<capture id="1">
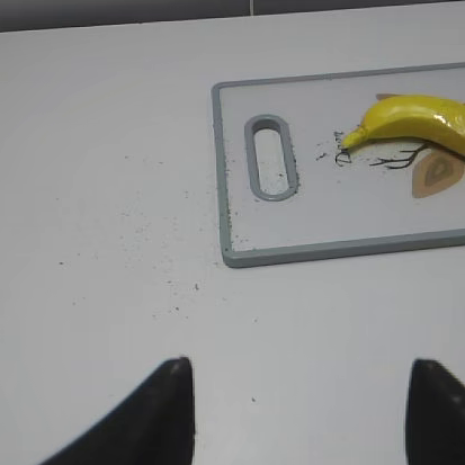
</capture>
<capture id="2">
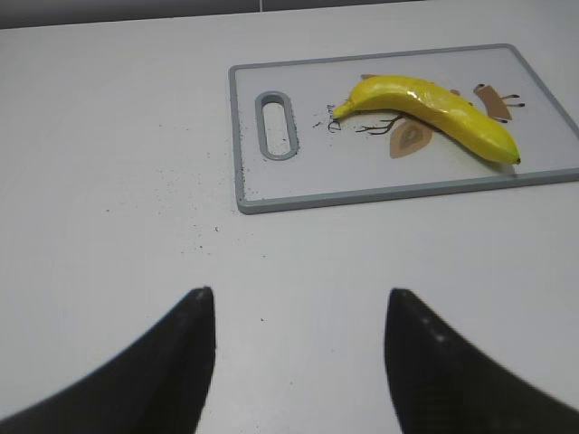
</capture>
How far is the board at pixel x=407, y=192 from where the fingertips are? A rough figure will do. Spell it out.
Thirty-two centimetres
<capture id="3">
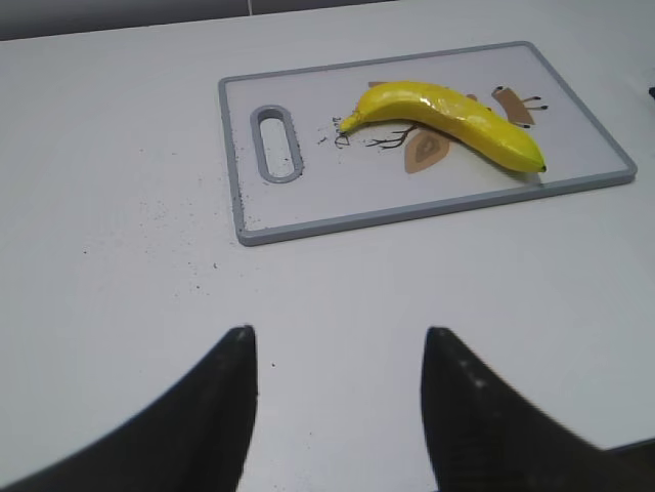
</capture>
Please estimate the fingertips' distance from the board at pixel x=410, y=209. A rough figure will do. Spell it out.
Thirty-two centimetres
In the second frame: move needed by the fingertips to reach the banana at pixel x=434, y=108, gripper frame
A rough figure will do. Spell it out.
Fourteen centimetres to the right, one centimetre up, thirty-six centimetres forward
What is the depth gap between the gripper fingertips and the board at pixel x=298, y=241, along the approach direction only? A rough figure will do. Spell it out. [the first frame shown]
Thirty centimetres
